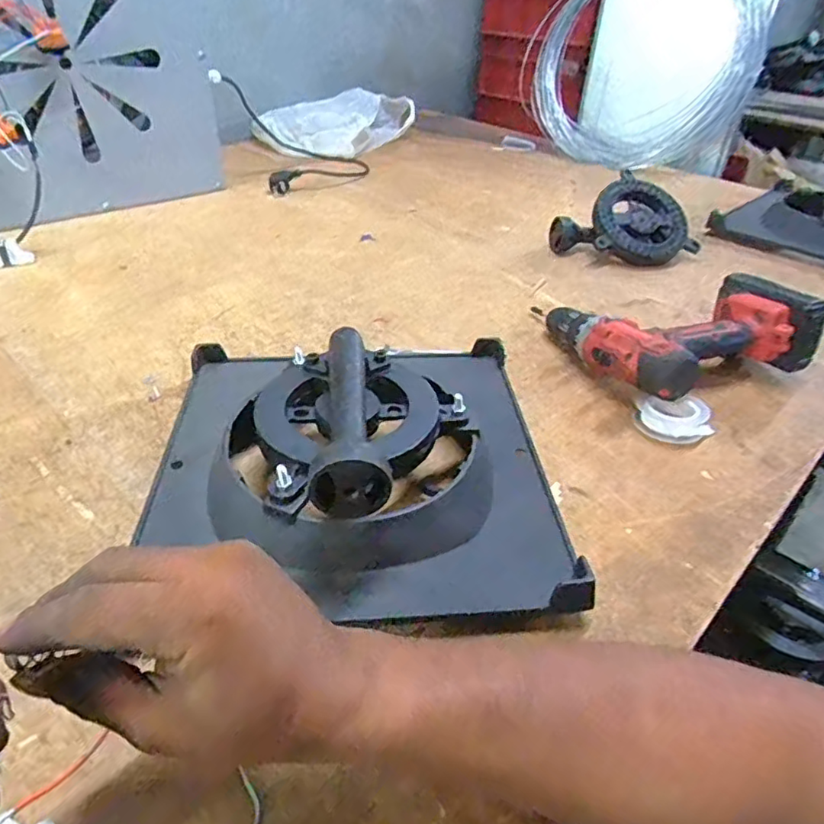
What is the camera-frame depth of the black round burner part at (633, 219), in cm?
83.0
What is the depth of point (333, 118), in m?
1.263
